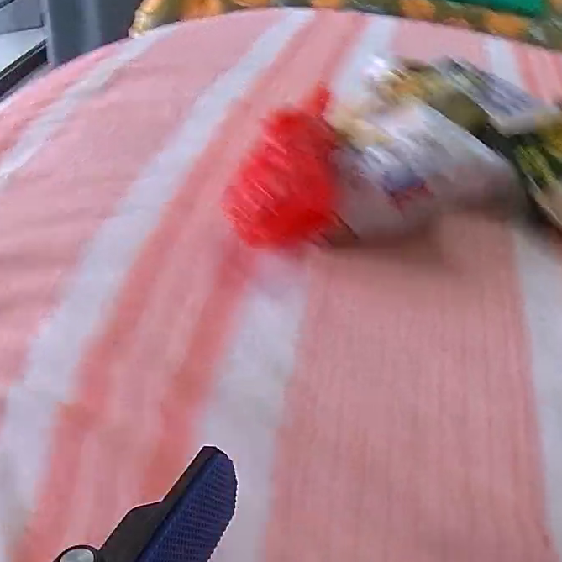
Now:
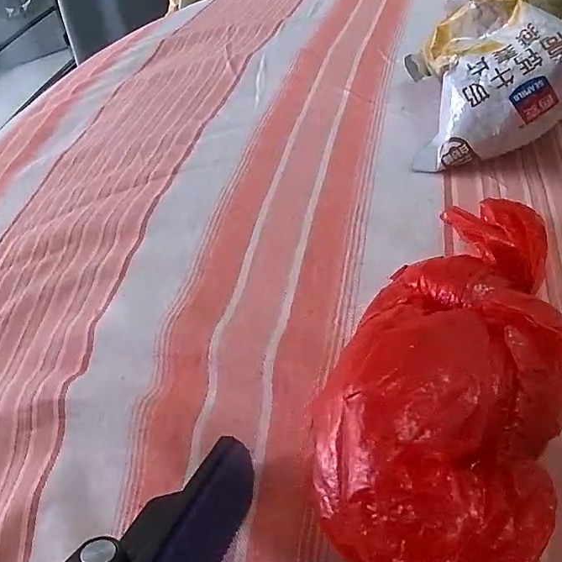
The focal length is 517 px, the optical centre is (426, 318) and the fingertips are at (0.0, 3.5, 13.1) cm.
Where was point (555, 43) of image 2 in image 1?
[431, 142]
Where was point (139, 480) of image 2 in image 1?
[54, 477]
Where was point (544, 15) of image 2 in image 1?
[431, 112]
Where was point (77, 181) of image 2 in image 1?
[26, 203]
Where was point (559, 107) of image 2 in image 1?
[431, 198]
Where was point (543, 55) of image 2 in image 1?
[418, 152]
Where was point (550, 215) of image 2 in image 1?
[409, 293]
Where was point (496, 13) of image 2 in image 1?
[387, 106]
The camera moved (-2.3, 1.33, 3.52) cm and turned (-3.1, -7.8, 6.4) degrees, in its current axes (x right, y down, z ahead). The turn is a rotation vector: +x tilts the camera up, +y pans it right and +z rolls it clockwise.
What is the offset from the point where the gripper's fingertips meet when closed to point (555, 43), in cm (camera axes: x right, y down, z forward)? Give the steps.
In image 1: (431, 142)
Lens distortion: too large to triangulate
Depth ≈ 15.7 cm
Right of the camera ≈ 4.5 cm
Down from the camera ≈ -9.6 cm
From the fingertips = (right, down, depth) - fingertips = (4.5, -9.6, 15.7) - (0.0, 3.5, 13.1) = (4.5, -13.1, 2.6) cm
Between the fingers? no
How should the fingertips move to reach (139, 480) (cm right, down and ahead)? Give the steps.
In image 1: (54, 477)
Lens distortion: too large to triangulate
Depth ≈ 11.1 cm
Right of the camera ≈ -7.2 cm
Down from the camera ≈ 4.1 cm
From the fingertips = (right, down, depth) - fingertips = (-7.2, 4.1, 11.1) - (0.0, 3.5, 13.1) = (-7.2, 0.6, -2.0) cm
Between the fingers? no
